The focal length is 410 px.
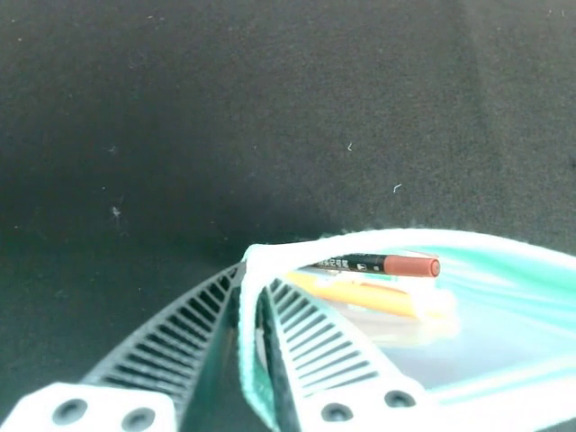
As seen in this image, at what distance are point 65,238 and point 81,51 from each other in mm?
107

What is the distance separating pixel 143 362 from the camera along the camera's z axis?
0.088m

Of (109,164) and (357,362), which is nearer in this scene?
(357,362)

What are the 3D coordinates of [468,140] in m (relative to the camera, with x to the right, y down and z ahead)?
(0.118, -0.043, 0.255)

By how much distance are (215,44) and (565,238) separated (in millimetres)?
251

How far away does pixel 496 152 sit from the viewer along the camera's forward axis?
257 millimetres

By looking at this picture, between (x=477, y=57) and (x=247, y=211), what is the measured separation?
0.555 ft

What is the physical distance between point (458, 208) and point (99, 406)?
237 millimetres

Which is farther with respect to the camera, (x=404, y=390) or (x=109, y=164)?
(x=109, y=164)

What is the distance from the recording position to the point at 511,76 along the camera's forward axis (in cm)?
25.5

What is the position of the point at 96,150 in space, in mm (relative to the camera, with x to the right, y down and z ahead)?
(-104, -34, 235)

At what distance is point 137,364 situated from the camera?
88 mm

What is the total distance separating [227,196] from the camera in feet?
0.797

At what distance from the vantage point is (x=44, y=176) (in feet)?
0.767

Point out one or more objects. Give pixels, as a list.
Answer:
- pouch (504, 298)
- reddish-brown cap (396, 265)

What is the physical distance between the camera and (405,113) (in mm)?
251

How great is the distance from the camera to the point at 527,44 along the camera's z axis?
0.835 ft
